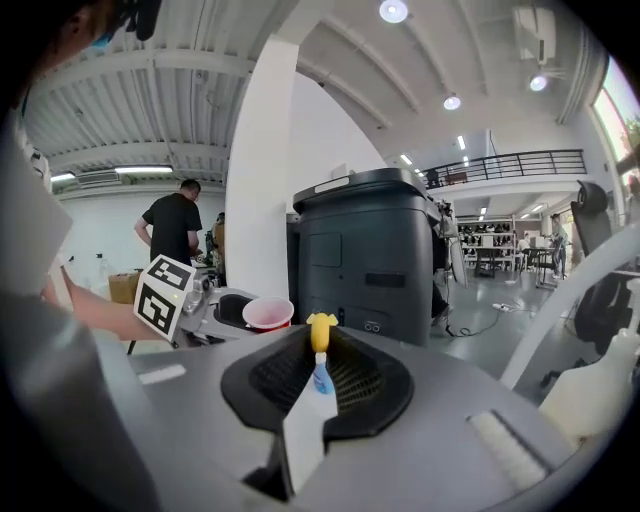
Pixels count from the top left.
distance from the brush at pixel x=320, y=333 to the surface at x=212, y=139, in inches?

I'd say 118.1 in.

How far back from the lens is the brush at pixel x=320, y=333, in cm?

Depth: 8.8 cm.

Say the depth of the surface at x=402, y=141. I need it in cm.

Around 410.5 cm.

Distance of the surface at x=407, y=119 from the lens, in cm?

365.6 cm or so.

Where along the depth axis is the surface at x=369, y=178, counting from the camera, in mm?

Somewhere near 386 mm.

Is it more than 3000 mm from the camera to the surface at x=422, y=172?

Yes

